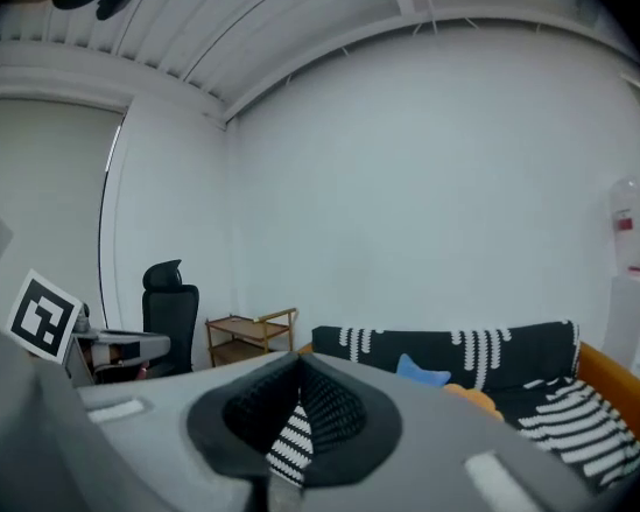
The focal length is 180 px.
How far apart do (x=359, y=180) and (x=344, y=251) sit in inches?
16.85

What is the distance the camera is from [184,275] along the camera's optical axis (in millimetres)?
1083

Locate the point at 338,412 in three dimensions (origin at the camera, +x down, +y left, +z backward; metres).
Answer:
(0.069, -0.010, -0.063)

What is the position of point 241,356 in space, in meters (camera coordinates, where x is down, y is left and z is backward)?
(0.697, 0.531, -1.049)

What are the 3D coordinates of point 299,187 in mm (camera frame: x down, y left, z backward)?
(-475, 139, -1175)

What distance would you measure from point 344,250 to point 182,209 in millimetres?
1239

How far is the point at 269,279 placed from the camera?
127.8 cm

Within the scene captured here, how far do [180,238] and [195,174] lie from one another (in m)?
0.578

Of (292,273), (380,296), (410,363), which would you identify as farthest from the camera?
(292,273)

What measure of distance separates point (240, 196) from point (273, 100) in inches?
36.88

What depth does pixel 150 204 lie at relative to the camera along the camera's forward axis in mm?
905

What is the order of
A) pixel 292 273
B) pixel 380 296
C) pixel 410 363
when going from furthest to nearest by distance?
pixel 292 273, pixel 380 296, pixel 410 363

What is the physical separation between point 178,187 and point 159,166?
23.0 cm

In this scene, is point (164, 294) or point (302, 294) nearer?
point (164, 294)

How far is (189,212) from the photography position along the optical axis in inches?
45.63

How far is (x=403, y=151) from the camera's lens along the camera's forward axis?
880 mm

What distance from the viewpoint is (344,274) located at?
1.045 metres

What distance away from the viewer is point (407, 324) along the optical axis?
88.8 centimetres

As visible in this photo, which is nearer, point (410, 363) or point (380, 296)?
point (410, 363)

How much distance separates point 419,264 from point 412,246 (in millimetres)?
97

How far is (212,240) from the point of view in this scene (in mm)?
1318

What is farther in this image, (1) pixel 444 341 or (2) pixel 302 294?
(2) pixel 302 294

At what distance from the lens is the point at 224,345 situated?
1.192 metres
